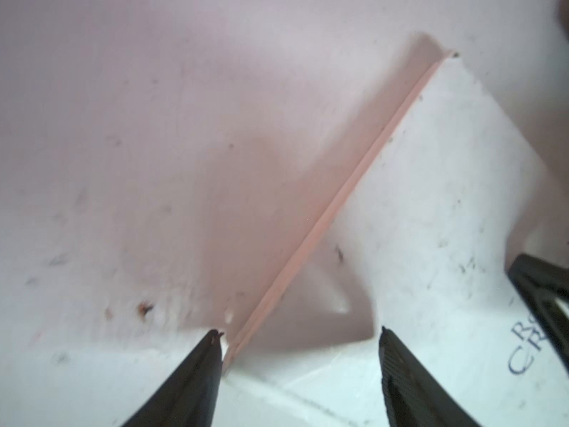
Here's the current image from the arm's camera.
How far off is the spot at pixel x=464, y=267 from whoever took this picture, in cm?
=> 10.6 cm from the camera.
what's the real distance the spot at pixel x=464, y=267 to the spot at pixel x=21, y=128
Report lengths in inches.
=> 7.2 in or so.
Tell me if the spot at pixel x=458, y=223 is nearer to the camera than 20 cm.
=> yes
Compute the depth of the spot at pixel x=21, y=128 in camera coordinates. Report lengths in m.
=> That's 0.087 m.
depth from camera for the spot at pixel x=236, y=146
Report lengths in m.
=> About 0.096 m from the camera.
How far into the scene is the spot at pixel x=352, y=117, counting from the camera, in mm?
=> That's 97 mm.
